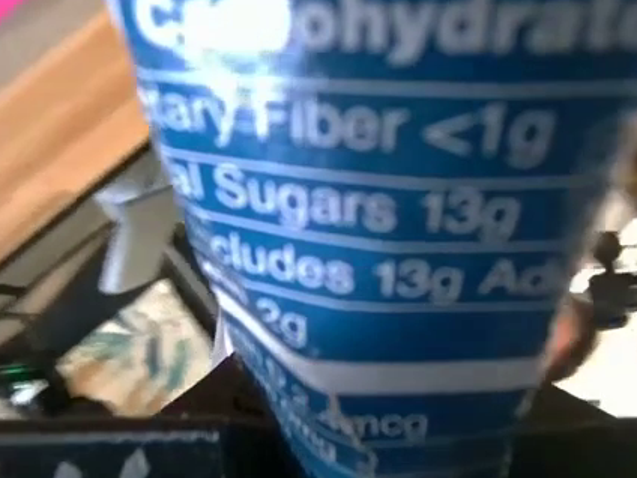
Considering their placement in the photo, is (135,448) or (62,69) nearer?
(135,448)

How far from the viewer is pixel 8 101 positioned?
316mm

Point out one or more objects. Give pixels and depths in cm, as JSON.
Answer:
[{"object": "blue nutrition panel", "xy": [394, 181], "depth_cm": 4.9}]

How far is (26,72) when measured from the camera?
0.31 metres

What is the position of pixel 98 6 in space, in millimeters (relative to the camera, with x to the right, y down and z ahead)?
(-142, -150, 307)

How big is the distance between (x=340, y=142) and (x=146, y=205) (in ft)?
2.38

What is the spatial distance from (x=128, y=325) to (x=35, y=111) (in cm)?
205.9

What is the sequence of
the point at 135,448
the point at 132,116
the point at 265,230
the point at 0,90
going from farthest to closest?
the point at 132,116 > the point at 0,90 > the point at 265,230 > the point at 135,448

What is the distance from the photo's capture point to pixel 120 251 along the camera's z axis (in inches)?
28.98

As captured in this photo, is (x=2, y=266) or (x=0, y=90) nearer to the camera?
(x=0, y=90)

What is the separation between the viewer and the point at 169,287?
2.20m

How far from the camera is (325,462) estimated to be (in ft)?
0.20

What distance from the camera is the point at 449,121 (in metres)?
0.05

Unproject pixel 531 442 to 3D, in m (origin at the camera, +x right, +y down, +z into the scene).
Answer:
(0.021, 0.020, 0.048)

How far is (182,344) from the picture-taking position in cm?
218.4

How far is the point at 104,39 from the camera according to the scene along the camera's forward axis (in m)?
0.33
